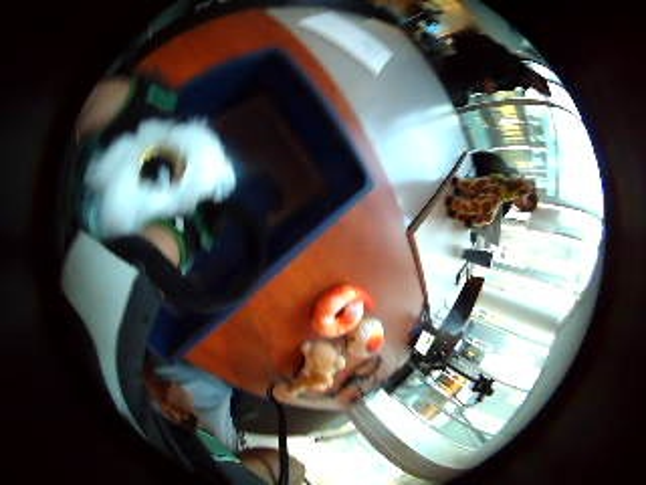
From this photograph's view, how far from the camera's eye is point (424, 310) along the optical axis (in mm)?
547

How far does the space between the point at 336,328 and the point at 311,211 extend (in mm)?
237

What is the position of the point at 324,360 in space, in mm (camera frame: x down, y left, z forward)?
(259, 8, 252)

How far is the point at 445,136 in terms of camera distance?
459mm

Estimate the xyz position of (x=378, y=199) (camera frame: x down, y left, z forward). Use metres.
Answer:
(-0.074, -0.108, 0.313)

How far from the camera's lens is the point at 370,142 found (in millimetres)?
291

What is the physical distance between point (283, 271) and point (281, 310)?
0.077 meters

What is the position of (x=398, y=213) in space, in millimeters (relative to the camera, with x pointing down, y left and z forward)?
(-50, -173, 351)

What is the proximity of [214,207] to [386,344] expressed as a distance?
0.648 meters

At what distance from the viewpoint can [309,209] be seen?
236 mm

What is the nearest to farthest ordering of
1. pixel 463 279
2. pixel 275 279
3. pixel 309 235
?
pixel 309 235 < pixel 275 279 < pixel 463 279

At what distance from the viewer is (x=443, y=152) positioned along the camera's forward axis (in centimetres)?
45.3

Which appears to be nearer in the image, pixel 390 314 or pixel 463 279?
pixel 390 314

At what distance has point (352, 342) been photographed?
12.13 inches

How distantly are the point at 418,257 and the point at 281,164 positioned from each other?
42.7 cm

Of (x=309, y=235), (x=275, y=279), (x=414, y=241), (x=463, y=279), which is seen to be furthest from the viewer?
(x=463, y=279)

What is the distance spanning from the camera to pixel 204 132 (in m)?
0.158

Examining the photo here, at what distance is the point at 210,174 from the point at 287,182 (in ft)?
0.391

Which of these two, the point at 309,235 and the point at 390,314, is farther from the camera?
the point at 390,314

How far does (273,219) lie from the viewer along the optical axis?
0.229m

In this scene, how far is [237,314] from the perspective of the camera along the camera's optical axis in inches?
8.71

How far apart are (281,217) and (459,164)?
2.629 ft
